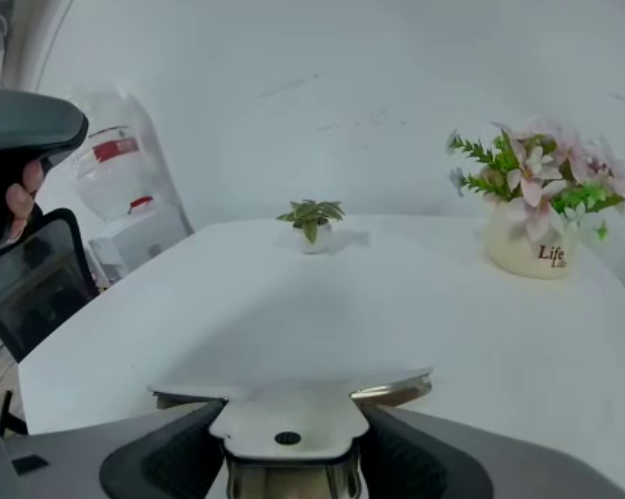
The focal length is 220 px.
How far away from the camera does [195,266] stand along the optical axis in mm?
379

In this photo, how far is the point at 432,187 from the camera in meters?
0.458

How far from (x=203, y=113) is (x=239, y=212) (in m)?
0.314

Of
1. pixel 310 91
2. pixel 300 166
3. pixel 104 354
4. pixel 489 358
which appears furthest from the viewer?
pixel 300 166

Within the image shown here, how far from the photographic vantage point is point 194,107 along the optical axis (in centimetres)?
57.5

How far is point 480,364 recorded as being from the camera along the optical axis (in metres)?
0.137

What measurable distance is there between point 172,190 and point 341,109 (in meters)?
0.647

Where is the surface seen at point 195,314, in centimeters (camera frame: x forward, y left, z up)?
(24.4, 14.5, -7.7)

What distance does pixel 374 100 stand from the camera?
43.1 cm

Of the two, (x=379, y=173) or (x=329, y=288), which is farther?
(x=379, y=173)

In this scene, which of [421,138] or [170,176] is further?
[170,176]

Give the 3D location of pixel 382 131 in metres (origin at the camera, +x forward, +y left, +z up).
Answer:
(0.453, -0.147, 0.251)

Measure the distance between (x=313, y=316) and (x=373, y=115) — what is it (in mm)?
438

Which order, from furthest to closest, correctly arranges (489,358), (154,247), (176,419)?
1. (154,247)
2. (489,358)
3. (176,419)

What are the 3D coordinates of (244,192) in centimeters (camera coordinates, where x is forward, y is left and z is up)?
(64.0, 19.7, 17.1)

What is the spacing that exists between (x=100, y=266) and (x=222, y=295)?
821 mm

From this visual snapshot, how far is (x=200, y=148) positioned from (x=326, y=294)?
0.639 meters

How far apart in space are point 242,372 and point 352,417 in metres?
0.118

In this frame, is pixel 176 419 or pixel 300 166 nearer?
pixel 176 419

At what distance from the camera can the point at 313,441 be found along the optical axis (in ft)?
0.218

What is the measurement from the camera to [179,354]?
18.5 cm

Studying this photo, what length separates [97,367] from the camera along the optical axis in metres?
0.170

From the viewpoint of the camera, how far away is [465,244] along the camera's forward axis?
0.310 metres
